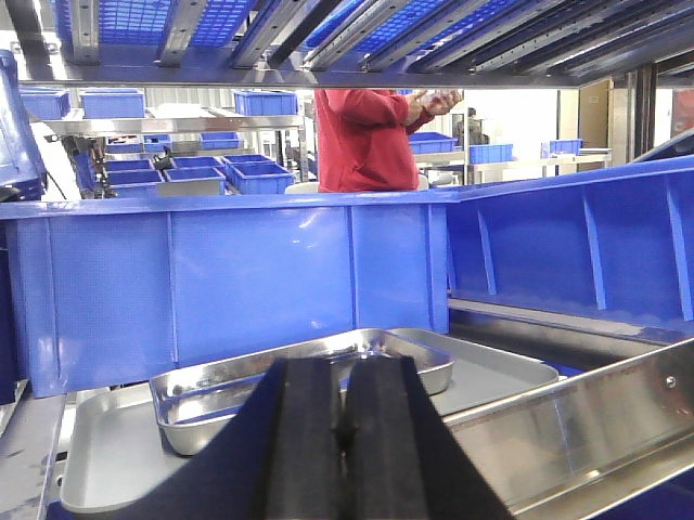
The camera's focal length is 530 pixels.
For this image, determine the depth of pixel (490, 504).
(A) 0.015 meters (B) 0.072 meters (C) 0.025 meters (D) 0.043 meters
(B) 0.072 meters
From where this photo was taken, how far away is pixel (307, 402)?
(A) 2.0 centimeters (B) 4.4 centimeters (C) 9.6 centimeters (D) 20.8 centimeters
(C) 9.6 centimeters
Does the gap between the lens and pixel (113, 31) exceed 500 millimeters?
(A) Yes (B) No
(A) Yes
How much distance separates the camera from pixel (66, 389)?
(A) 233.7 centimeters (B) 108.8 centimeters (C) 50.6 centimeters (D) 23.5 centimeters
(C) 50.6 centimeters
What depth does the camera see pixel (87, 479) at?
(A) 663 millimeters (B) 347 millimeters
(B) 347 millimeters
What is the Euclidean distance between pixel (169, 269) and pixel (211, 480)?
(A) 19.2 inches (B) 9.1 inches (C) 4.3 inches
(A) 19.2 inches
